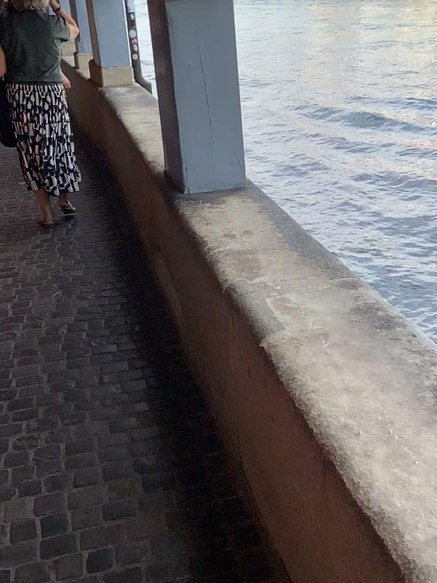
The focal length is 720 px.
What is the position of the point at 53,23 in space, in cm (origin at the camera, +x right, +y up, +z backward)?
(-106, 172, -456)

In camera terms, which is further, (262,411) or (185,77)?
(185,77)

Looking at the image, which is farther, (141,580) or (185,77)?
(185,77)

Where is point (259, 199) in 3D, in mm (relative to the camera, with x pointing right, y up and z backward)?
(171, 388, -3002)

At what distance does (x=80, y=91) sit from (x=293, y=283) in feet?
10.7

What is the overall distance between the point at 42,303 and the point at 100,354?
706mm

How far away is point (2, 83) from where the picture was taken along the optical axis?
4645 mm

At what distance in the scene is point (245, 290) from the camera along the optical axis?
2.18m

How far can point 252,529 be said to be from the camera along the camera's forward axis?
212cm

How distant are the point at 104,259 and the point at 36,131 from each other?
1107mm

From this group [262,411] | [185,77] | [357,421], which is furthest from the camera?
[185,77]

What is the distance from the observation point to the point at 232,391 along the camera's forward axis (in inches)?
87.6

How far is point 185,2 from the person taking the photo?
9.39 feet

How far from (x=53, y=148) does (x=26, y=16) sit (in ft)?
2.79

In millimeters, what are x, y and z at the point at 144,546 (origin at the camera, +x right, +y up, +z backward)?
(-207, -716, -2091)

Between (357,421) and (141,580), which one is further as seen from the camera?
(141,580)

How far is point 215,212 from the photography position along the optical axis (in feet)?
9.39

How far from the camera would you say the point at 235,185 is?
10.3 ft

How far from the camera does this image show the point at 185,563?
2.02m

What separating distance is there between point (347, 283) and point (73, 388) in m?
1.29

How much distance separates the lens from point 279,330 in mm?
1922

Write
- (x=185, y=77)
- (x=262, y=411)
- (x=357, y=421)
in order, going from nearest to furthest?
(x=357, y=421) → (x=262, y=411) → (x=185, y=77)

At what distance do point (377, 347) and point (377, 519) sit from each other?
616mm
